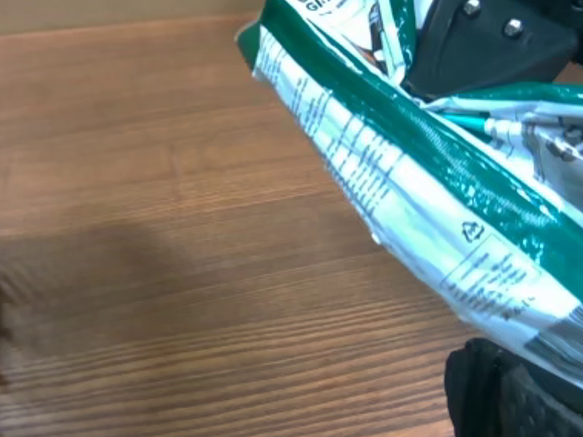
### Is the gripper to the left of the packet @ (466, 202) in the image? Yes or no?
yes

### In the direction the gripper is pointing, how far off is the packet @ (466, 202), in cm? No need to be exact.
10

